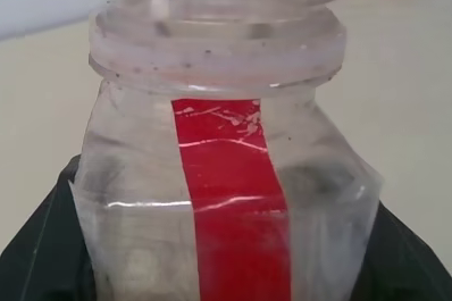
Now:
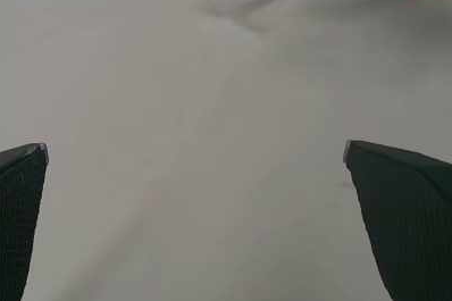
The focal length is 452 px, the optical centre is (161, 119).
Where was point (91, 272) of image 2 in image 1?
out of view
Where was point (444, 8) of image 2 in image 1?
out of view
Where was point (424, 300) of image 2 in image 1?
on the gripper
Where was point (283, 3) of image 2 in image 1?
out of view
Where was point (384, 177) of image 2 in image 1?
on the gripper
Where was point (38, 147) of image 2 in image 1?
on the gripper
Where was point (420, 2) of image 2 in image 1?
out of view
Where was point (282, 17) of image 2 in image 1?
out of view
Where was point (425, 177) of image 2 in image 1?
on the gripper
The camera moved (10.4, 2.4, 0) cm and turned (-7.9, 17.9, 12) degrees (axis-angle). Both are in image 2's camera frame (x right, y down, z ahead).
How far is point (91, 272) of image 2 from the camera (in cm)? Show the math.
In image 1: out of view, so can't triangulate
Estimated depth ≈ 17.7 cm
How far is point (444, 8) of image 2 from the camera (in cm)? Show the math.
In image 1: out of view, so can't triangulate
Estimated depth ≈ 30.7 cm
